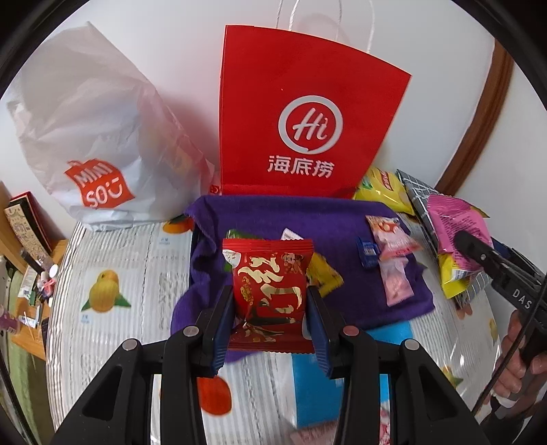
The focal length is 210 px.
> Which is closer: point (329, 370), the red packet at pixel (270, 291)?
point (329, 370)
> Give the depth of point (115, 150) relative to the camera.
~0.163 m
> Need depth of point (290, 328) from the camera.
~0.099 m
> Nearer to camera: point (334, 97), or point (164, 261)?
point (334, 97)
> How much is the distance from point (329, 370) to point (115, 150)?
~0.252 m
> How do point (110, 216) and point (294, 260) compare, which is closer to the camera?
point (294, 260)
